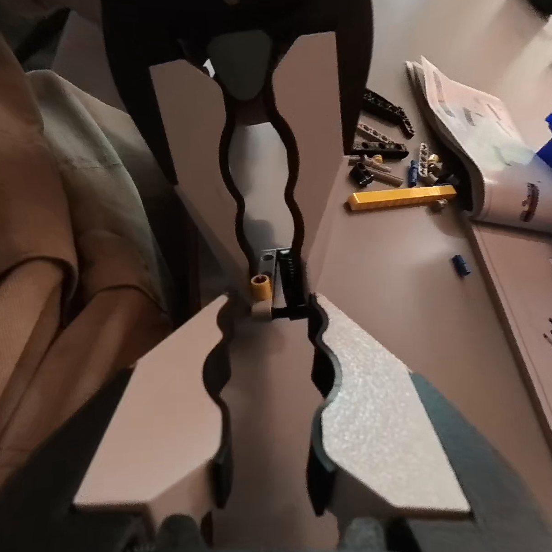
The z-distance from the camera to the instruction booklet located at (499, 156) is thirty-two centimetres.
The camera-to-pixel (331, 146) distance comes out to fifteen centimetres.
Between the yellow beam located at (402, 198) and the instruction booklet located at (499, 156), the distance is twelve centimetres.
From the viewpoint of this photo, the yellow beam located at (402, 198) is twenty-six centimetres away.
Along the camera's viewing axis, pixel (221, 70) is sixteen centimetres out.
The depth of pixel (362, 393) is eight centimetres.
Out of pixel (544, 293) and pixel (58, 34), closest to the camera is pixel (544, 293).
